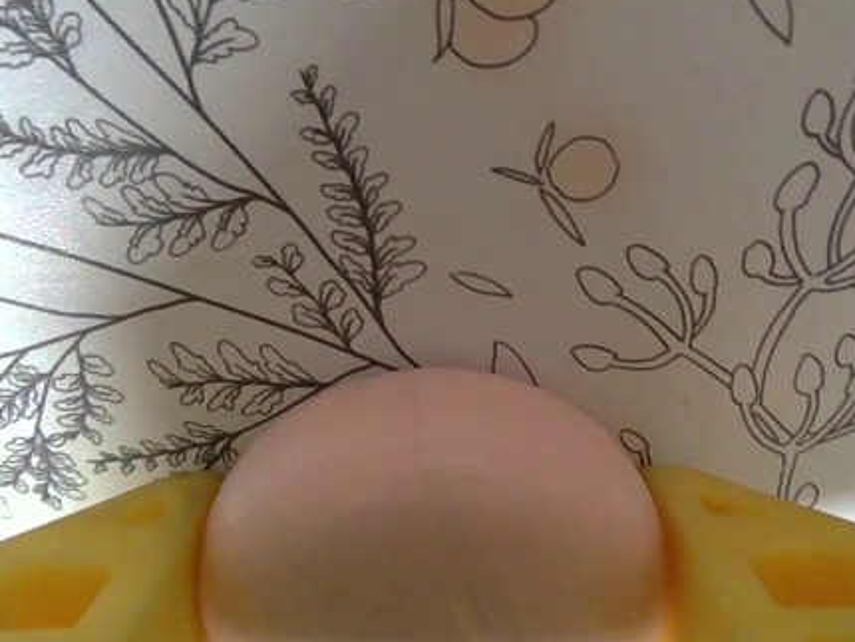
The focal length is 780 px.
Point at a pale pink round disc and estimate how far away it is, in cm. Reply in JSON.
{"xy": [434, 527], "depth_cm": 7.2}
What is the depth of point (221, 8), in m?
0.068
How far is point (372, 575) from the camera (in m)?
0.073
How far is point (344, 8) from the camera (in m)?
0.068
